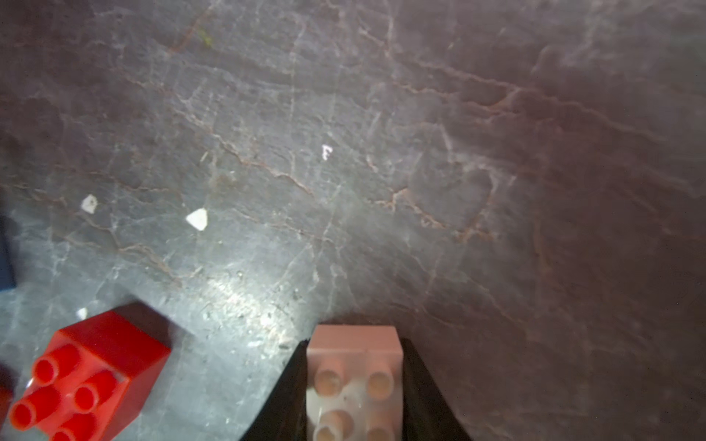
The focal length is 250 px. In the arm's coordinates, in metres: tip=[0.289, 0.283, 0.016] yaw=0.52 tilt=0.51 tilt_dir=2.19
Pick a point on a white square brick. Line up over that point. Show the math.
White square brick: at (354, 367)
Spot straight below the gripper: (350, 357)
Offset right in the picture ≈ 0.002 m
Offset up in the picture ≈ 0.004 m
Picture right, in the arm's axes = (cos(yaw), sin(yaw)) = (cos(0.52), sin(0.52)) = (0.868, 0.497)
Picture up, in the arm's axes = (-sin(yaw), cos(yaw)) = (-0.497, 0.868)
Move = offset right × picture right + offset up × picture up = 0.002 × (0.868, 0.497) + 0.004 × (-0.497, 0.868) = (0.000, 0.004) m
Goal = tip + move = (0.289, 0.283) + (0.000, 0.004) = (0.289, 0.287) m
Length of the move = √(0.000² + 0.004²) = 0.004 m
Lined up before the move (within 0.02 m)? 0.004 < 0.02, so yes
